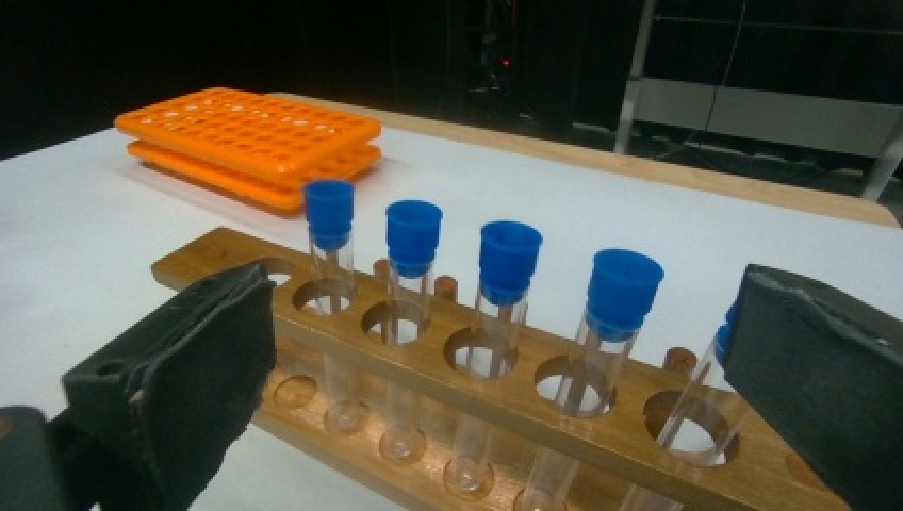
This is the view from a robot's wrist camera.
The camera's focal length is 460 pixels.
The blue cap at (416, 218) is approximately 1.5 cm in width.
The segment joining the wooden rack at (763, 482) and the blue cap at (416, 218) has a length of 10.9 cm.
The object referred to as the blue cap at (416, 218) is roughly 2.2 cm long.
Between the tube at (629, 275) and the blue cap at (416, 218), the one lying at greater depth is the blue cap.
